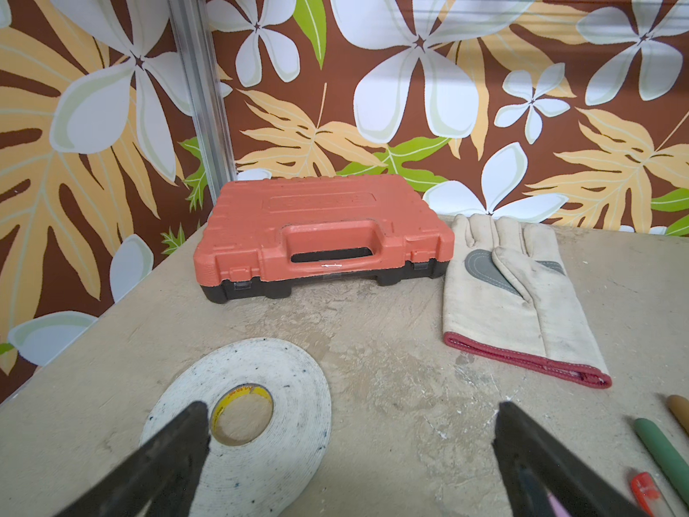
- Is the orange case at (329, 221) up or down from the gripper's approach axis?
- Down
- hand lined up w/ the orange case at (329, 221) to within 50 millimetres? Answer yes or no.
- Yes
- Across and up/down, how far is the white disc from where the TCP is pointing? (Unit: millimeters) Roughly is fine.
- 56 millimetres left; 97 millimetres down
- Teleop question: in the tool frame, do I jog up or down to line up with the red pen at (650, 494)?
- Down
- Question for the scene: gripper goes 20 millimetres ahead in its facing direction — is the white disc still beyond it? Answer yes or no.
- Yes
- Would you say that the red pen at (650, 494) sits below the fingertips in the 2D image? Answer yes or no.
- Yes
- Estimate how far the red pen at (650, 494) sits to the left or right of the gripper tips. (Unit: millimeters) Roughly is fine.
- 178 millimetres right
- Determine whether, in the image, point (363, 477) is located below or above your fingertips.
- Below
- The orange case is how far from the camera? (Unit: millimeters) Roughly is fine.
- Approx. 312 millimetres
